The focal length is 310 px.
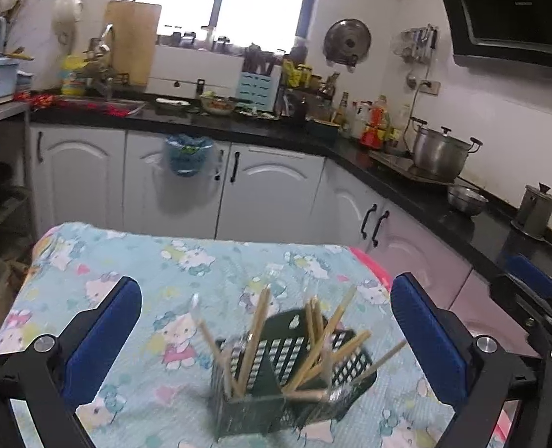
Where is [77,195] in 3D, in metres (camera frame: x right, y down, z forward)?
(-0.811, -0.102, 1.057)

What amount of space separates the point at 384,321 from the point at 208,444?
1.350 ft

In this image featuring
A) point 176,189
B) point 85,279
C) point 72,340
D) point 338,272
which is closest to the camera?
point 72,340

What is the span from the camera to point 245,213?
4.261ft

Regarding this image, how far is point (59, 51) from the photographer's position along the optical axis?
1070 millimetres

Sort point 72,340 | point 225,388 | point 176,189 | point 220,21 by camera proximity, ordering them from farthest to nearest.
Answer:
point 220,21, point 176,189, point 225,388, point 72,340

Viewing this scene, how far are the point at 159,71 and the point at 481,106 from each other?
161.9 centimetres

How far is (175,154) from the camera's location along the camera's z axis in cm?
99.9

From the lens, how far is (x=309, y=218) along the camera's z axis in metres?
1.387

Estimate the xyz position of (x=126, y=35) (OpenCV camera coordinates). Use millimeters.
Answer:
(-766, -960, 1216)

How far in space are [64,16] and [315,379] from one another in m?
1.653

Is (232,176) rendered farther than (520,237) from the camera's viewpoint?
Yes

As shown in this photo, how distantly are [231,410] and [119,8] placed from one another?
5.716ft

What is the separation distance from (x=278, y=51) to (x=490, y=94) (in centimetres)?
116.1

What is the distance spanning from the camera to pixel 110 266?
0.523 meters

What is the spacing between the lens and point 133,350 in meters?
0.379

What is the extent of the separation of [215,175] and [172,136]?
9.46 inches

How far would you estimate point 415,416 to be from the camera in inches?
14.28

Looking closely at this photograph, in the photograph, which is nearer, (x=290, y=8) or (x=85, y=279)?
(x=85, y=279)

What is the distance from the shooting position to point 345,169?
3.755 feet

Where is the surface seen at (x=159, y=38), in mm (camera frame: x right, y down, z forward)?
(-630, -1001, 1352)

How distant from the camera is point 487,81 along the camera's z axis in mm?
1010

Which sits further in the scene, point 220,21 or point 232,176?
point 220,21
